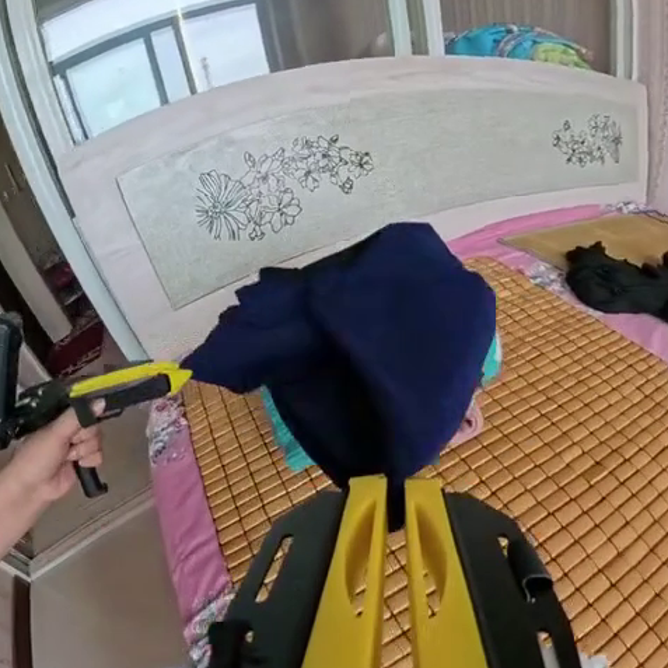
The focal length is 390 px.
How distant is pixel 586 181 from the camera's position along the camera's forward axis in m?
1.215

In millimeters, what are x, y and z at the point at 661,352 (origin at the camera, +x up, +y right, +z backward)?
(18, 657, -637)

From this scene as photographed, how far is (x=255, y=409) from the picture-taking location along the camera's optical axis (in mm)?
762

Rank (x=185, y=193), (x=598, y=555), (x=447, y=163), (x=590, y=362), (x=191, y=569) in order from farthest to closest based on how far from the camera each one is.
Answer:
(x=447, y=163), (x=185, y=193), (x=590, y=362), (x=191, y=569), (x=598, y=555)

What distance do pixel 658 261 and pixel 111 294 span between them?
143.0 centimetres

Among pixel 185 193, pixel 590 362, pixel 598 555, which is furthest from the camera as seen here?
pixel 185 193

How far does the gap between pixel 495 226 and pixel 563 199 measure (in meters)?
0.315

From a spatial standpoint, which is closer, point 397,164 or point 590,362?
point 590,362

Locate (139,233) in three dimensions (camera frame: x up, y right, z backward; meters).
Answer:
(0.236, -0.410, -0.816)

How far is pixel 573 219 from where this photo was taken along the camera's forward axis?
1218 mm

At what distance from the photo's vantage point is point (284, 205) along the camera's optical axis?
0.927 m

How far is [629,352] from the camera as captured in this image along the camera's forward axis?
65.6cm

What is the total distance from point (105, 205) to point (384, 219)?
2.113 feet

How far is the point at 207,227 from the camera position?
87.6 centimetres

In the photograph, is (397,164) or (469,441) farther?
(397,164)

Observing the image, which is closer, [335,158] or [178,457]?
[178,457]

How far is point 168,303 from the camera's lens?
0.894m

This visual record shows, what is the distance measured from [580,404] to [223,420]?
666 millimetres

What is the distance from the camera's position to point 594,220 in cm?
121.2

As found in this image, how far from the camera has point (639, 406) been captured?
0.536 meters

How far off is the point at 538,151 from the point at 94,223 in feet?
3.899

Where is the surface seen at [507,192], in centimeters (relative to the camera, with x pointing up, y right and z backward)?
(46.2, 49.7, -113.3)

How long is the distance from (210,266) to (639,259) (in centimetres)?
113.2
